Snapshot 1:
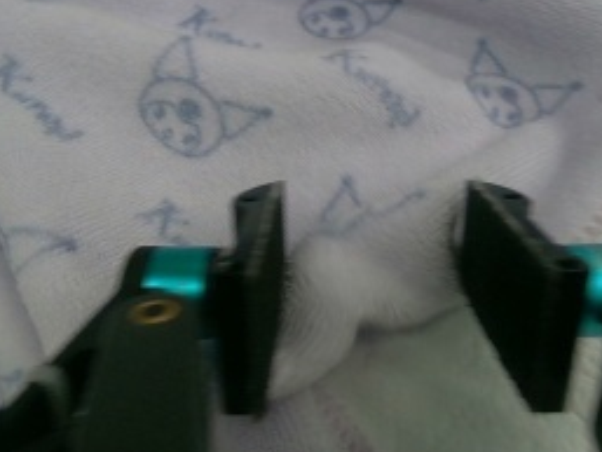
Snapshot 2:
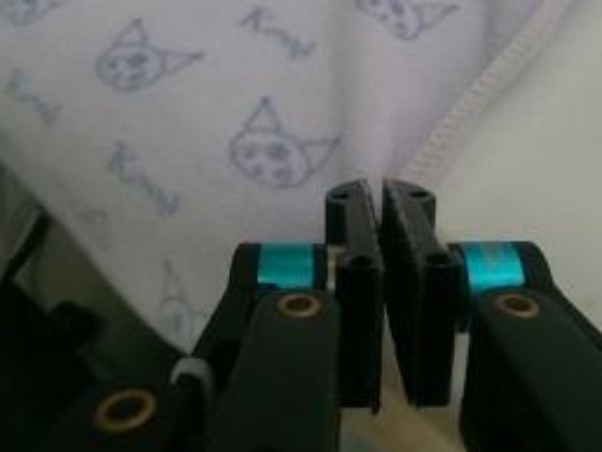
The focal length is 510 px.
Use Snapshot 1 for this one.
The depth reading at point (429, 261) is 97 millimetres.
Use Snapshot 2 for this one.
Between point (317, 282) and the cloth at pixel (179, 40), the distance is 103 millimetres.
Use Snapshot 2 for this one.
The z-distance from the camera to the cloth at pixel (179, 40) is 151 millimetres.
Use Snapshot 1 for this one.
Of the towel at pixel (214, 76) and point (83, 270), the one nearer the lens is point (83, 270).
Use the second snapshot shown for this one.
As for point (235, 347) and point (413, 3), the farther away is point (413, 3).
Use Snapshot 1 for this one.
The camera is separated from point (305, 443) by 90 millimetres.
